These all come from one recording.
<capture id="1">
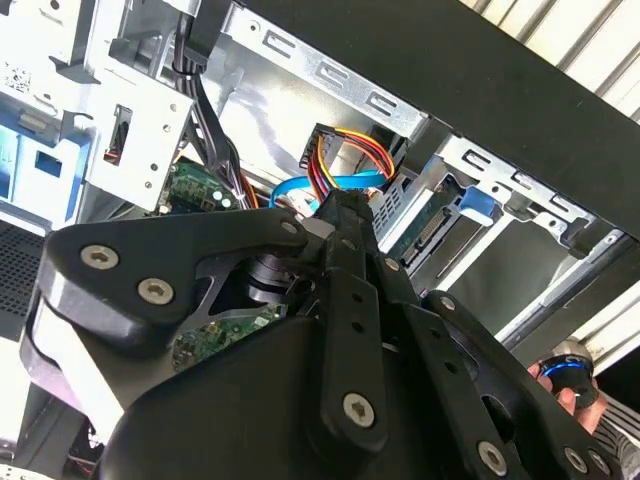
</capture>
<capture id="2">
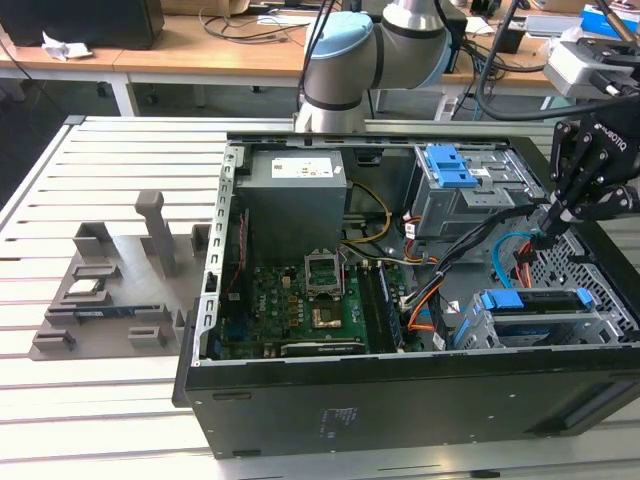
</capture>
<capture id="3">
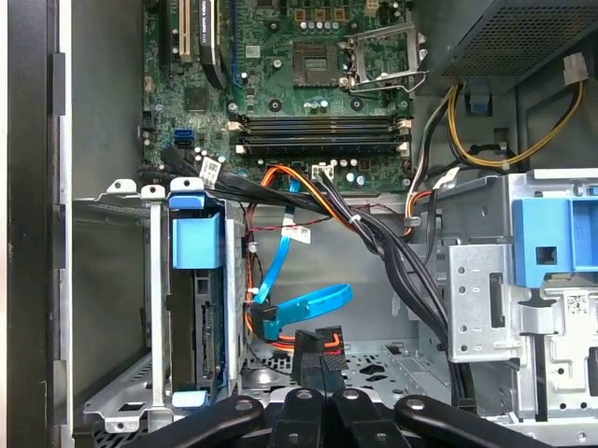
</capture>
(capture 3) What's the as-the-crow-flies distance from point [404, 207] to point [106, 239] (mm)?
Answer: 251 millimeters
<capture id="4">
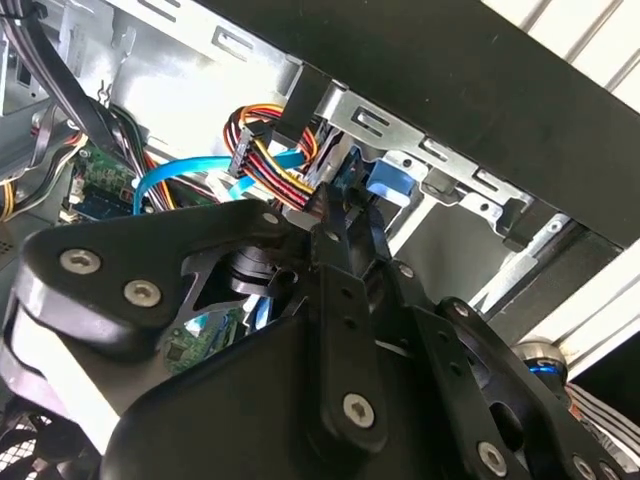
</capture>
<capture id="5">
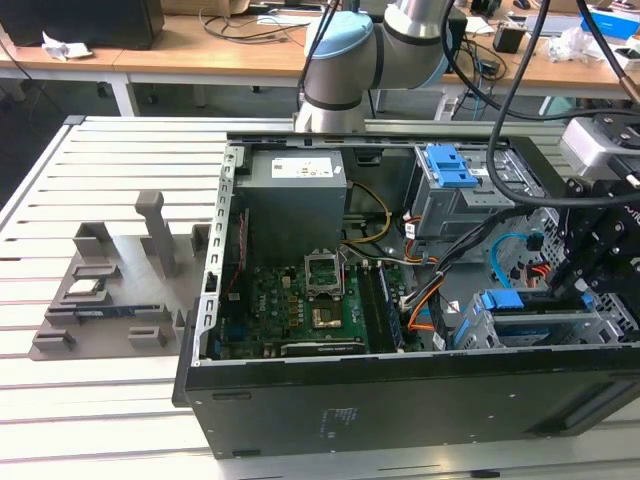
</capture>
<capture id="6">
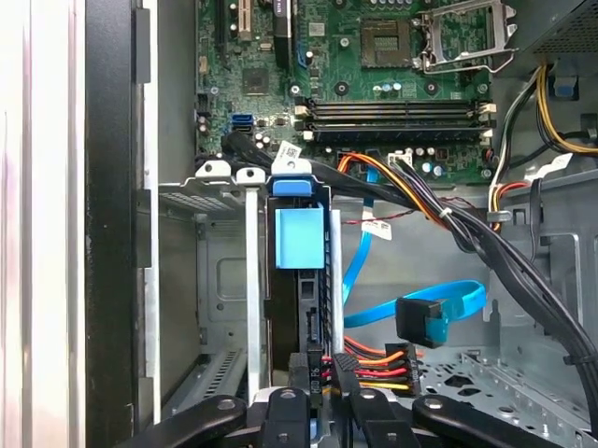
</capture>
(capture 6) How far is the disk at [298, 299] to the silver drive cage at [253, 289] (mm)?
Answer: 20 millimeters
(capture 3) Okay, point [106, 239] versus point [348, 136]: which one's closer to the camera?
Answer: point [106, 239]
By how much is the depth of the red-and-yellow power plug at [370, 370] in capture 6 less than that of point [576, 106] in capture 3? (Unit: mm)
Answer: 106 millimeters
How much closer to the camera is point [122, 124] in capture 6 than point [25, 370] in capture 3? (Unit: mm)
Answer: 26 millimeters
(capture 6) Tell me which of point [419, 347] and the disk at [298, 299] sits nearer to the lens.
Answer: the disk at [298, 299]
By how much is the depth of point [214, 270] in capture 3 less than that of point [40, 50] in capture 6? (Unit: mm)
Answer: 123 millimeters
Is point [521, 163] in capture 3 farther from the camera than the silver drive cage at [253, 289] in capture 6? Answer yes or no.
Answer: yes
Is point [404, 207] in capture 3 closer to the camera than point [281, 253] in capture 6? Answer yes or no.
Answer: no
